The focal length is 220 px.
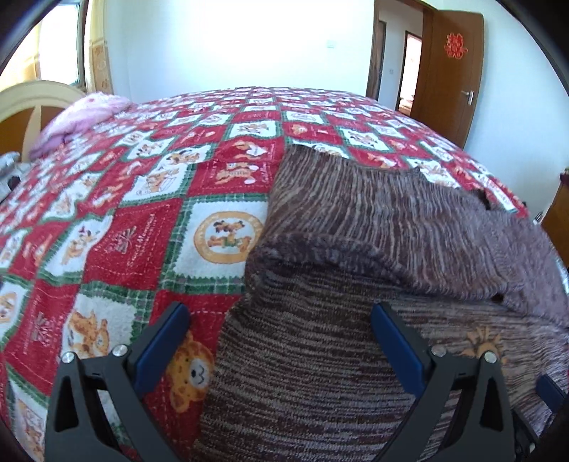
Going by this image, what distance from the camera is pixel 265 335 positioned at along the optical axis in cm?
9.7

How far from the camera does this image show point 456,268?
12.5 centimetres

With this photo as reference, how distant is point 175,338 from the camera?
0.085m

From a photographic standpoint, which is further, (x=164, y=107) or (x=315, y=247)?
(x=164, y=107)

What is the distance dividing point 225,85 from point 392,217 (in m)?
2.150

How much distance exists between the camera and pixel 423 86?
5.362 ft

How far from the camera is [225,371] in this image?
8.3 cm

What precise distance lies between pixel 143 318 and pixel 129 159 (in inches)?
12.19

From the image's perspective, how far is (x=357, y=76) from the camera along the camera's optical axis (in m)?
1.605

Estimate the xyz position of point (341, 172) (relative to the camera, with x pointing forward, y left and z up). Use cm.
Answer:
(19.7, -6.1, 6.8)

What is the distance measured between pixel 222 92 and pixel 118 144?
2.266ft

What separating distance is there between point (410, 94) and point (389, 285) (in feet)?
14.854

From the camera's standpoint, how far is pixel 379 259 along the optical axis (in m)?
0.113

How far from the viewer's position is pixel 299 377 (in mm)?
83

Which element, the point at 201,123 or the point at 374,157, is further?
the point at 201,123

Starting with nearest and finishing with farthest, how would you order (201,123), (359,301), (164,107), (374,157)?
1. (359,301)
2. (374,157)
3. (201,123)
4. (164,107)

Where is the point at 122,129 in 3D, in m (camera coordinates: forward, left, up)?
(0.452, 0.455, 0.331)
